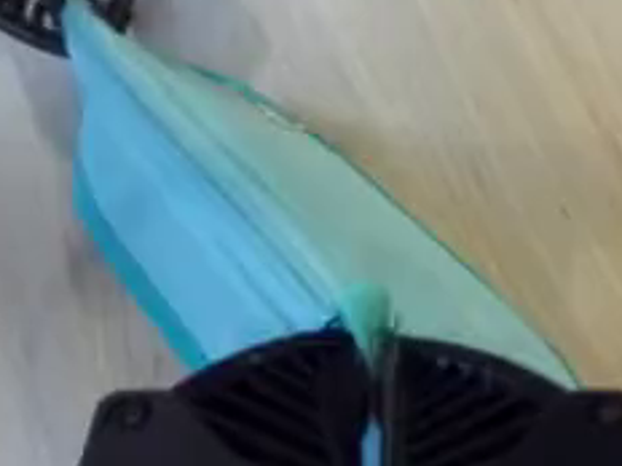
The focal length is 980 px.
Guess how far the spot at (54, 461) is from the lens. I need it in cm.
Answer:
The camera is 33 cm from the spot at (54, 461).
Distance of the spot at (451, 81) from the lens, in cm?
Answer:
It's 36 cm away.
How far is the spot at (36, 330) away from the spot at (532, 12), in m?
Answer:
About 0.21 m.
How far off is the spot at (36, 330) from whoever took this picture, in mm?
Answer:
About 346 mm.
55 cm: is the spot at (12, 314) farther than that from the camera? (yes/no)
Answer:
No
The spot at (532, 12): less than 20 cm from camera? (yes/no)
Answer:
No
